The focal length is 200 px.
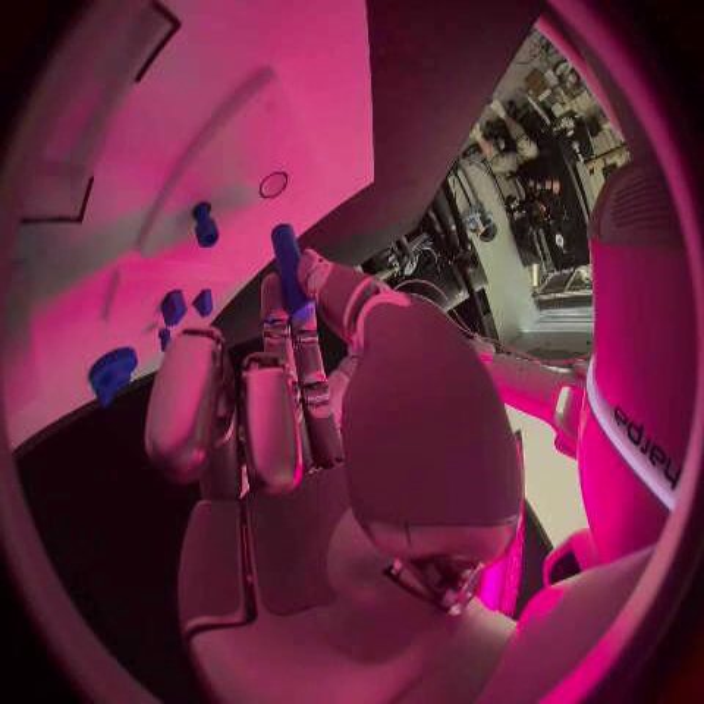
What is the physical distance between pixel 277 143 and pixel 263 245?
10.5 centimetres

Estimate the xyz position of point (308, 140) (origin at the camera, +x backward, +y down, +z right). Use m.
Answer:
(-0.098, -0.110, -0.024)

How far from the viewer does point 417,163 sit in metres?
0.199

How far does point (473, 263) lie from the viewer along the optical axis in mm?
506

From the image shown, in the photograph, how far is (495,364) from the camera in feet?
1.256

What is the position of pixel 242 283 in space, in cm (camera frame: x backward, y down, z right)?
(-22.8, -7.1, -13.3)

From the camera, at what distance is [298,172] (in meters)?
0.120

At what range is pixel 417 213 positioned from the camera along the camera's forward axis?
41.6cm

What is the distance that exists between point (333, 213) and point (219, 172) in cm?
15.9

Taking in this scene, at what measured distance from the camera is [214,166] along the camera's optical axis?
71 mm

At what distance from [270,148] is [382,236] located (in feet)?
1.348

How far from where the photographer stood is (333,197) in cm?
18.2

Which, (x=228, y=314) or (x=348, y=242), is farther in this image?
(x=348, y=242)

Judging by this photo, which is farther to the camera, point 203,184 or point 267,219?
point 267,219

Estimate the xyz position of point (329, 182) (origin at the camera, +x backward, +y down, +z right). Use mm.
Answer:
(-154, -123, -15)

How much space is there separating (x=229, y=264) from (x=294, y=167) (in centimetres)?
10.0

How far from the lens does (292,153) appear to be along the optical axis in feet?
0.329

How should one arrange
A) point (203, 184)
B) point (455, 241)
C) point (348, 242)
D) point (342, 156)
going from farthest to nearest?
point (455, 241), point (348, 242), point (342, 156), point (203, 184)

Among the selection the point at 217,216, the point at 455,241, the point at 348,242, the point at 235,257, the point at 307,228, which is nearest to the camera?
the point at 217,216

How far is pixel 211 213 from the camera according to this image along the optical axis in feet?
0.315

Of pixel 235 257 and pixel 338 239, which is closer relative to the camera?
pixel 235 257

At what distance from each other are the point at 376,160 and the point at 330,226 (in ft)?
0.337

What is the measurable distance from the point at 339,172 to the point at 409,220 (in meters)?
0.368
